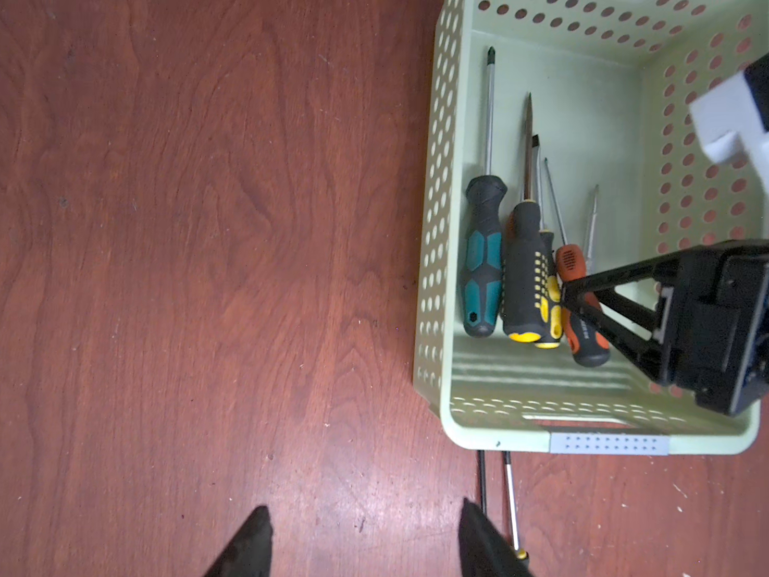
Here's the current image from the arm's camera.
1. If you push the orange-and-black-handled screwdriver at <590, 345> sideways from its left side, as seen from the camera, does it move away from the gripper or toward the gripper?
away from the gripper
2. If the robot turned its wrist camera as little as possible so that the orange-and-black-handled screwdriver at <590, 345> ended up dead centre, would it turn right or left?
right
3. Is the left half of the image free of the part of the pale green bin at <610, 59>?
yes
